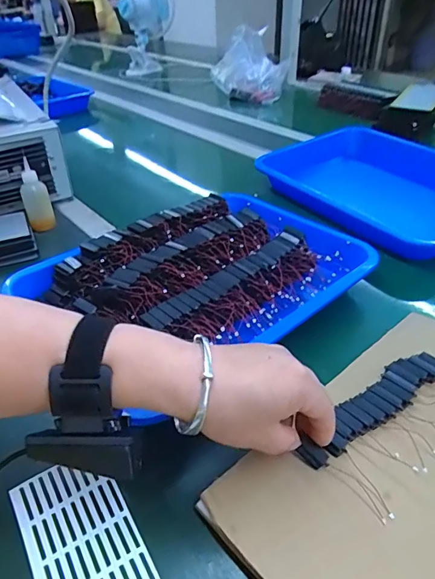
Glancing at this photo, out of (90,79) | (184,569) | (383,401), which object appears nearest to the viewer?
(184,569)

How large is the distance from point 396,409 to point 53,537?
27.5 centimetres

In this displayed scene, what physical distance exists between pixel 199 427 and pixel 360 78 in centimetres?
149.5

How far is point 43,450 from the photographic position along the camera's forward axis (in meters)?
0.272

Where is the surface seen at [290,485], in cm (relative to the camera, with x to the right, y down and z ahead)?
(5.4, 14.5, 31.8)

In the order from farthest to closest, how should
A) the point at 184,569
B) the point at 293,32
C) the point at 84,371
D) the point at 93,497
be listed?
the point at 293,32 → the point at 93,497 → the point at 184,569 → the point at 84,371

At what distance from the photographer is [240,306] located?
0.431m

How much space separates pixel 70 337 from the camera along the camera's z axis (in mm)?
253

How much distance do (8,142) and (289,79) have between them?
103.0 cm

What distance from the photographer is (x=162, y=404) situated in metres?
0.257

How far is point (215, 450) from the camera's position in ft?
1.116

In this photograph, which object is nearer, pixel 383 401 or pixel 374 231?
pixel 383 401

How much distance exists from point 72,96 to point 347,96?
0.772m

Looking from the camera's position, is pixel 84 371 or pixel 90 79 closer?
pixel 84 371

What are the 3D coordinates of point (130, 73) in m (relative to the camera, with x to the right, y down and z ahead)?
(-0.343, -0.849, 1.697)

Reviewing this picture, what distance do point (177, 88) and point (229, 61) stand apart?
0.456 m

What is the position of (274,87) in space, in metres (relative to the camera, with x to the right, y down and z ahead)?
(0.166, -0.589, 1.256)

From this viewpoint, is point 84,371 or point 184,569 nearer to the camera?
point 84,371

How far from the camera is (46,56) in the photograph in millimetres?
2332

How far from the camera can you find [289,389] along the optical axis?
26.0 cm

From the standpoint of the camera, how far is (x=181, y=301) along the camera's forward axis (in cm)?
40.5

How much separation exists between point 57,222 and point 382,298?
0.478 metres

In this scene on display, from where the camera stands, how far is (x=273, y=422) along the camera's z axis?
0.863 feet
